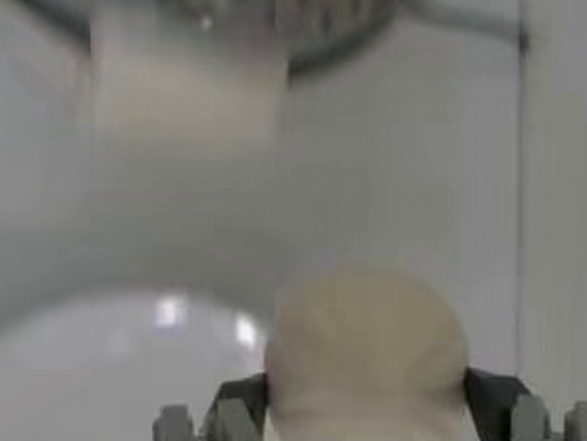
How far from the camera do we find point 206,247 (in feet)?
1.555

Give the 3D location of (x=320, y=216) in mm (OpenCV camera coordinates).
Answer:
(22, -3, 504)

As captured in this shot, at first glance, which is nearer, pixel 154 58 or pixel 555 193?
pixel 154 58

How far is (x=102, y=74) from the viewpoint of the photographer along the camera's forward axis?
0.889ft

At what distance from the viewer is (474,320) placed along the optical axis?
539mm

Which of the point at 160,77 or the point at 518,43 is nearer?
the point at 160,77

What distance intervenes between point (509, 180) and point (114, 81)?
0.399 metres

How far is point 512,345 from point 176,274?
11.86 inches

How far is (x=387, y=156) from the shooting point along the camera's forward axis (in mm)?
528

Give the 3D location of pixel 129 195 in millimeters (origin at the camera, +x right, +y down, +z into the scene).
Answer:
(-115, -17, 461)

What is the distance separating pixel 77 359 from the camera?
42.8 cm

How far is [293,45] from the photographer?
1.065 feet

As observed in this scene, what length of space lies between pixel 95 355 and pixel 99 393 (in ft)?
0.088

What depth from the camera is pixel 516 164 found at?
0.569m

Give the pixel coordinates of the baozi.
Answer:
(366, 345)

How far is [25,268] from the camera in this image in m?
0.435

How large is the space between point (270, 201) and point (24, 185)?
0.172 metres

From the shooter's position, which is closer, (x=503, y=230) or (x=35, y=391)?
(x=35, y=391)
